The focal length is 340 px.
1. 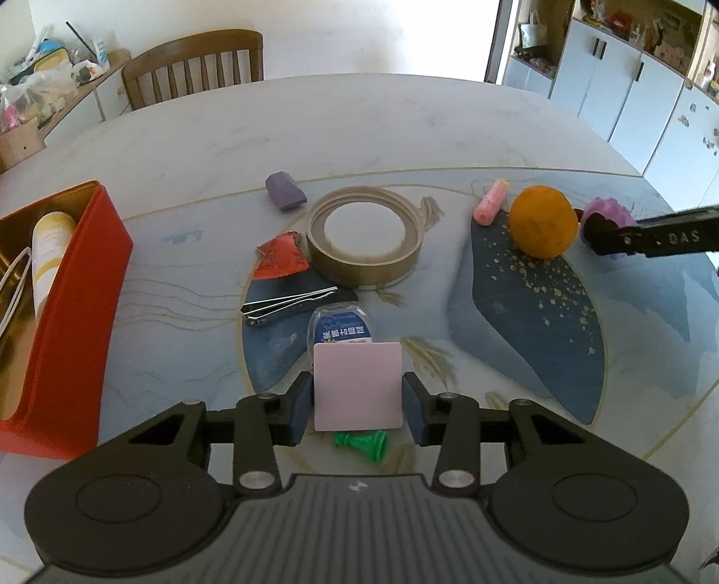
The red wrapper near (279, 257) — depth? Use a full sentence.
The camera is separated from the red wrapper near (279, 257) by 196mm.
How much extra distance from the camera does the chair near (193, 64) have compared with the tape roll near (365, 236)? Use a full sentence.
The camera's distance to the chair near (193, 64) is greater than its distance to the tape roll near (365, 236) by 575mm.
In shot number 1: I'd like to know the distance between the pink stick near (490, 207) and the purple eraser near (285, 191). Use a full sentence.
distance from the pink stick near (490, 207) to the purple eraser near (285, 191) is roughly 161mm
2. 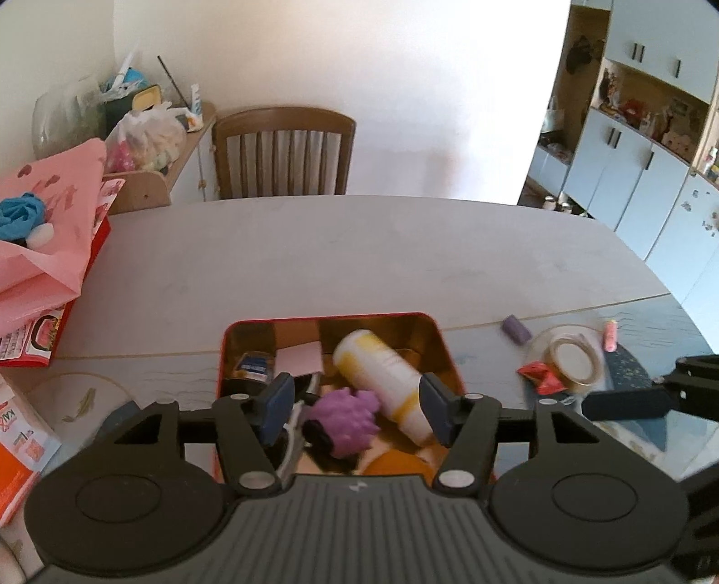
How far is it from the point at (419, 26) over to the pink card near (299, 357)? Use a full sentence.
The estimated distance from the pink card near (299, 357) to the point at (419, 26) is 1118mm.
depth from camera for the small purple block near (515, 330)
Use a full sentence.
The small purple block near (515, 330) lies at roughly 367mm from the camera.
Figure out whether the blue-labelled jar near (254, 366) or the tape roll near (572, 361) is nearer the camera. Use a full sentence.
In this photo, of the tape roll near (572, 361) and the blue-labelled jar near (254, 366), the one closer to the camera is the blue-labelled jar.
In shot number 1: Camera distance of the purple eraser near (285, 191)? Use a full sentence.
Relative to the camera, the purple eraser near (285, 191) sits at a depth of 248mm.
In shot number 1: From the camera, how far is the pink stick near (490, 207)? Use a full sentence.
The depth of the pink stick near (490, 207) is 251mm.
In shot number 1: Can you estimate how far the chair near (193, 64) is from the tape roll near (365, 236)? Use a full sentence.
As the crow flies, the tape roll near (365, 236) to the chair near (193, 64) is 1026mm.
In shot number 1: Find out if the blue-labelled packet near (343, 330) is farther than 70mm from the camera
Yes.
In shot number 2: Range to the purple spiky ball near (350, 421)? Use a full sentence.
The photo places the purple spiky ball near (350, 421) at a depth of 226mm.
